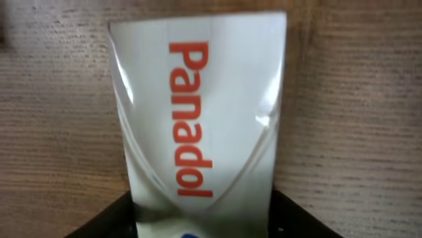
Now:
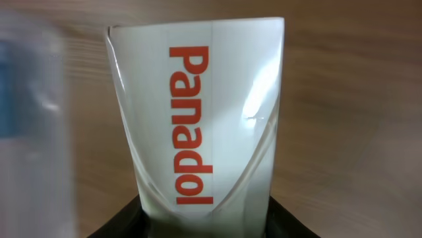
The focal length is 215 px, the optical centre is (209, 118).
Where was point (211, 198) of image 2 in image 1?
moved
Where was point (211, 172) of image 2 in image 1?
moved
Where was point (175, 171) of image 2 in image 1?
moved
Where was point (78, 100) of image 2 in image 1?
out of view
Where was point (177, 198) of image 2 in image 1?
moved
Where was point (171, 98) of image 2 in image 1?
moved
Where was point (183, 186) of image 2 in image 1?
moved
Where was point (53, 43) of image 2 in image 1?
out of view
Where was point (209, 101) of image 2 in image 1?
moved
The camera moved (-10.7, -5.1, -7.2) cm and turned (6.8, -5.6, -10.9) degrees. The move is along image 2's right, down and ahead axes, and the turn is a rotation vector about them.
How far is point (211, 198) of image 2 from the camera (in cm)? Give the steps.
Match in image 1: it moved, so can't triangulate
Depth ≈ 6.3 cm
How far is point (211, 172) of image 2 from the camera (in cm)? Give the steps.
Match in image 1: it moved, so can't triangulate
Depth ≈ 6.1 cm
